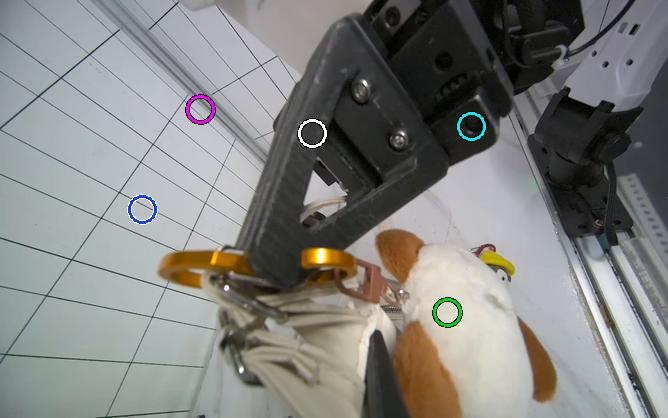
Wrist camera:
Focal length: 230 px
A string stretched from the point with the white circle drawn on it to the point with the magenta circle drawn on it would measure seventy-three centimetres.
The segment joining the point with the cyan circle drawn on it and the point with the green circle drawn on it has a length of seven centimetres.
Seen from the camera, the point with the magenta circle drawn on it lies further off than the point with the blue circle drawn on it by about fifteen centimetres.
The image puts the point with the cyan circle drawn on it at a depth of eight centimetres.
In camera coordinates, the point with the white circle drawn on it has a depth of seven centimetres.
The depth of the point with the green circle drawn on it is nine centimetres.
